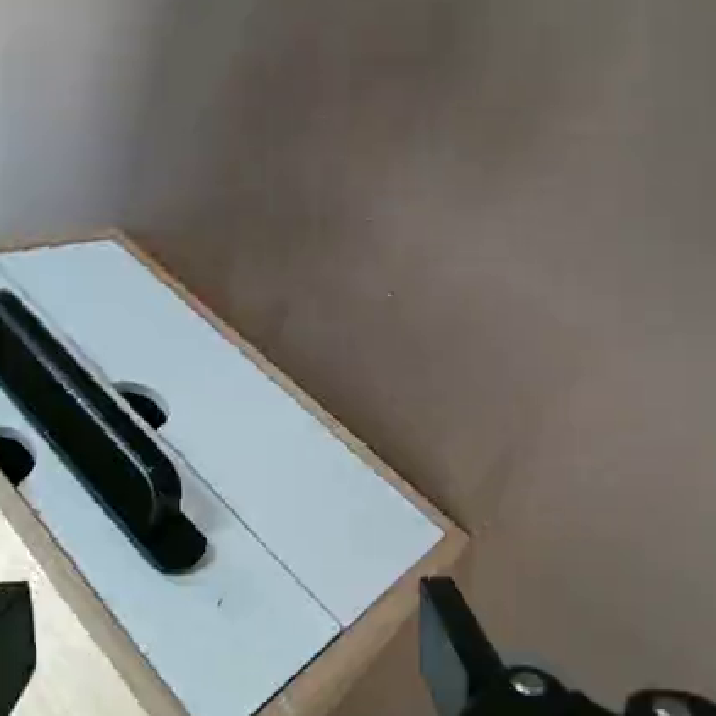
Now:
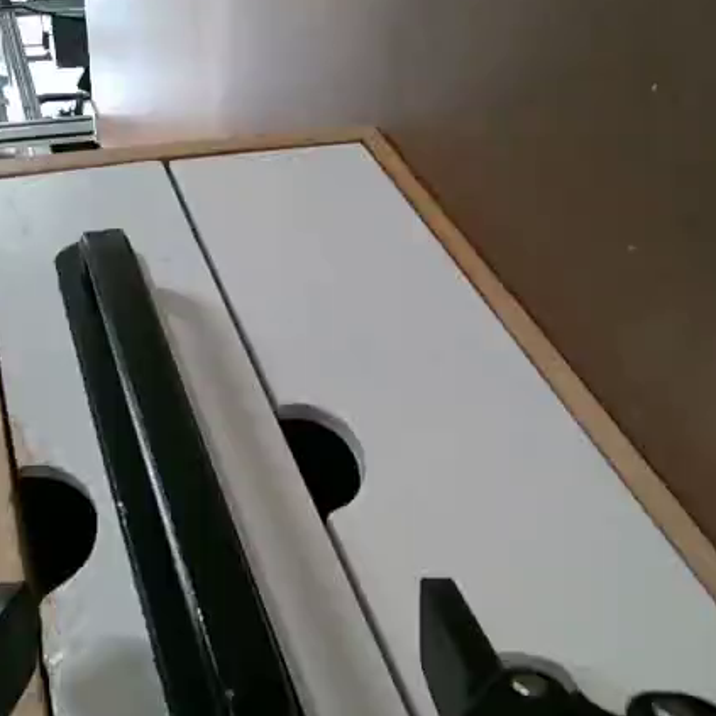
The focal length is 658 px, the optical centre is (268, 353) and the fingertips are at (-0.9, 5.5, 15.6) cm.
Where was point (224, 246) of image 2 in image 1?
[49, 303]
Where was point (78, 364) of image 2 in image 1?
out of view
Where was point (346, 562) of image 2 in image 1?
[173, 447]
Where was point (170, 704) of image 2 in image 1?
[111, 512]
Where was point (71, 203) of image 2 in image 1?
out of view
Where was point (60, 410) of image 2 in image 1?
out of view
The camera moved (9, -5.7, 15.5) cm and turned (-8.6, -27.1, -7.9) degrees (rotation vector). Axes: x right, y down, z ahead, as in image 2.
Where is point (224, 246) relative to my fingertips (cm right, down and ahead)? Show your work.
Same point in image 1: (49, 303)
Lens distortion: small
Corrected for the turn = (49, 303) rotated by (8.6, 27.1, 7.9) degrees = (383, 196)
Parallax in x = 383 - 224 = 159 px
Pixels from centre = 383 - 268 = 115 px
Depth = (focal length × move right - pixels from centre × move ahead) / parallax = (658 × 9 - 115 × 15.5) / 159 = (5922 - 1782.5) / 159 = 4139.5 / 159 = 26.0 cm
Right of the camera = (x - centre x) × depth / focal length = (224 - 268) × 26.0 / 658 = -1.7 cm
Down from the camera = (y - centre y) × depth / focal length = (246 - 353) × 26.0 / 658 = -4.2 cm
From the fingertips = (right, down, depth) - fingertips = (-1.7, -4.2, 26.0) - (-0.9, 5.5, 15.6) = (-0.8, -9.7, 10.4) cm
Is that point where the fingertips would close? no
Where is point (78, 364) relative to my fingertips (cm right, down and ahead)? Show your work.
Same point in image 1: out of view, so can't triangulate
Depth by eye ≈ 21.4 cm
Right of the camera = (x - centre x) × depth / focal length = (78 - 268) × 21.4 / 658 = -6.2 cm
Down from the camera = (y - centre y) × depth / focal length = (364 - 353) × 21.4 / 658 = 0.4 cm
From the fingertips = (right, down, depth) - fingertips = (-6.2, 0.4, 21.4) - (-0.9, 5.5, 15.6) = (-5.3, -5.1, 5.8) cm
Is that point where the fingertips would close? no
